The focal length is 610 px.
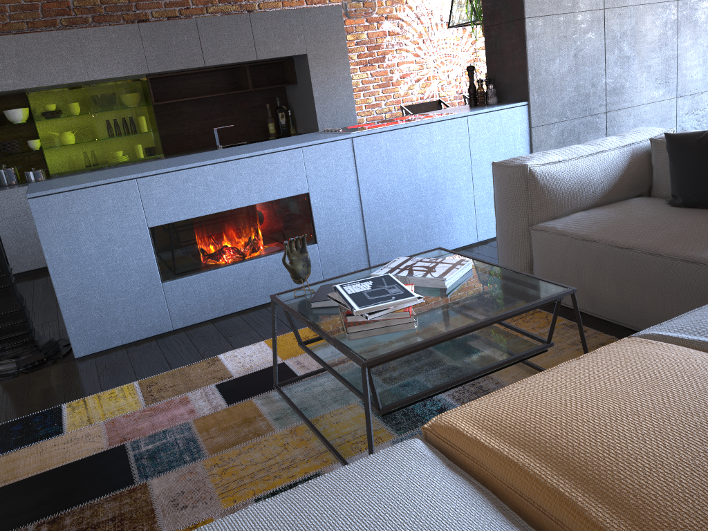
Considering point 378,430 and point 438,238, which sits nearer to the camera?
point 378,430

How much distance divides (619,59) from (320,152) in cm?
230

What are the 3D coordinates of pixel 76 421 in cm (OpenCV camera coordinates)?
(-109, 60, 241)

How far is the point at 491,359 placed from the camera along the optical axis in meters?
2.01

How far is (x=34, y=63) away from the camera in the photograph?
15.3 ft

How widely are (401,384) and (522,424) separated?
684 mm

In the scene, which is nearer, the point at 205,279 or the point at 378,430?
the point at 378,430

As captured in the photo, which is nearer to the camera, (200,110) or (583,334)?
(583,334)

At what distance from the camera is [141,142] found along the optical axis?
543 centimetres

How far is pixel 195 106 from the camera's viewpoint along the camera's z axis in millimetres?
5930

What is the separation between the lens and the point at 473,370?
76.8 inches

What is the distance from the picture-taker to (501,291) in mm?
1989

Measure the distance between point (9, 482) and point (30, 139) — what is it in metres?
4.15

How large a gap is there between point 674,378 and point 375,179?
2.43m

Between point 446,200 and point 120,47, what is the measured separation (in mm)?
2996

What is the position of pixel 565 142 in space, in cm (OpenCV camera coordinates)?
(143, -86, 414)

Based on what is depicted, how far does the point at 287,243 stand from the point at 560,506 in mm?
1339

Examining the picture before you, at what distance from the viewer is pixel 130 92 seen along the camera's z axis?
531cm

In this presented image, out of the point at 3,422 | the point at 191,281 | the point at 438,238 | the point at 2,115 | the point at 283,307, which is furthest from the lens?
the point at 2,115

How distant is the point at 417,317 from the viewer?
73.9 inches

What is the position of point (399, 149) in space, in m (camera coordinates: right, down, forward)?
(0.27, -0.70, 3.60)

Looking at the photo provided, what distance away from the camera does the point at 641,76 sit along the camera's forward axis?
14.2 ft

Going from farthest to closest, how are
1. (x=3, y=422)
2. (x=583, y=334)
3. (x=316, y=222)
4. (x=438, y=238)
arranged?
1. (x=438, y=238)
2. (x=316, y=222)
3. (x=3, y=422)
4. (x=583, y=334)
